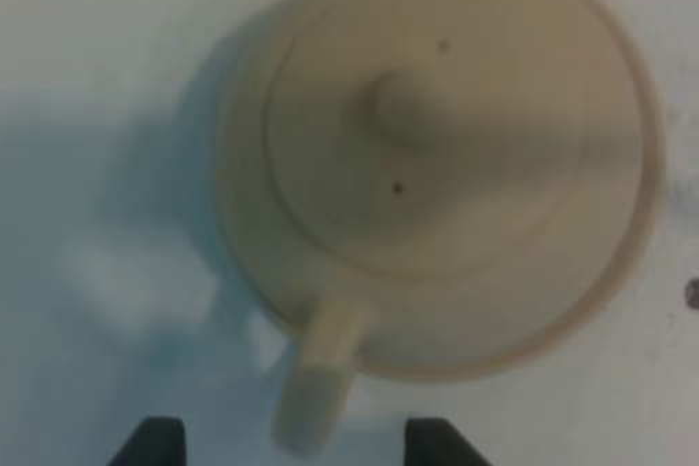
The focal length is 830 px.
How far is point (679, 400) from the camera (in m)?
0.21
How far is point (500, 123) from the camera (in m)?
0.20
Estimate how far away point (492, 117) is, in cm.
20.5
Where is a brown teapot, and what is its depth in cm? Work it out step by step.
Location: (445, 139)
Endpoints: (229, 250), (643, 67)
Span in pixels = √((643 − 229)² + (250 − 67)²) = 453 px
Physical span ≈ 11.5 cm
Depth = focal length × physical span ÷ span in pixels = 830 × 11.5 ÷ 453 = 21.1 cm
